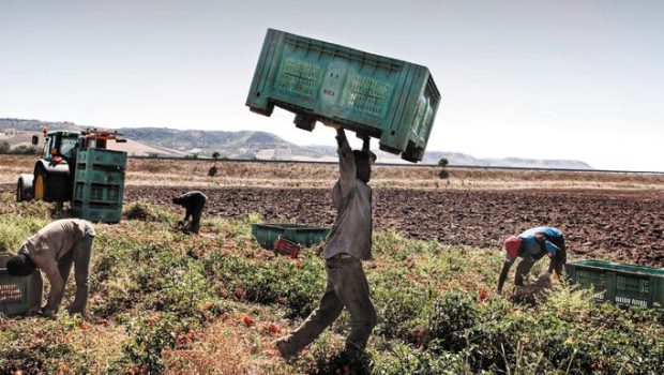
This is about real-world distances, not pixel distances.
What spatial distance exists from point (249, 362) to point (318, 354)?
790 millimetres

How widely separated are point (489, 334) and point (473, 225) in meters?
17.6

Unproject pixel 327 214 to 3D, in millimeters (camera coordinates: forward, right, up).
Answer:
(24969, -205, -1159)

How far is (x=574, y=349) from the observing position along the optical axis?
5859 mm

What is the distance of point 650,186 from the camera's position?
177ft

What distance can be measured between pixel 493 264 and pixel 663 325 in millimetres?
4877

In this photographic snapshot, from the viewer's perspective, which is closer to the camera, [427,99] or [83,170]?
[427,99]

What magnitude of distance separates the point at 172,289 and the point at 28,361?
228 centimetres

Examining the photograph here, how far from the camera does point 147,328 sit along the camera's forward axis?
5.67 m

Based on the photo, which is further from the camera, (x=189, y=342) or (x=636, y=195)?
(x=636, y=195)

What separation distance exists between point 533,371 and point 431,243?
1117 centimetres

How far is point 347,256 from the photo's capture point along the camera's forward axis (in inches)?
222

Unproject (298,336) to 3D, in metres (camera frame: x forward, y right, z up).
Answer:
(5.93, -0.34, -1.51)

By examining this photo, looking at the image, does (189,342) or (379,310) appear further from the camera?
(379,310)

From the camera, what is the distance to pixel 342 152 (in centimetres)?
551

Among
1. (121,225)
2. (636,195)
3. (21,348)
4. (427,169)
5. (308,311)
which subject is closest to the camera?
(21,348)

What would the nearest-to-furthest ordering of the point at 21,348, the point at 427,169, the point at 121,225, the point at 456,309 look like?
the point at 21,348 < the point at 456,309 < the point at 121,225 < the point at 427,169

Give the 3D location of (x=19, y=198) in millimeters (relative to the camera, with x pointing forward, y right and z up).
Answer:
(19031, -10102, -364)

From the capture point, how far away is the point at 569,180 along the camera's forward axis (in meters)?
57.1

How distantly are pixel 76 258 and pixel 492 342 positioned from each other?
16.9 ft

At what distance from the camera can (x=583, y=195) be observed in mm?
42344

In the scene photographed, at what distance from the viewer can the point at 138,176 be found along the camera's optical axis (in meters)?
48.1

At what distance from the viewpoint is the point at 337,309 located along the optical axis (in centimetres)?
596
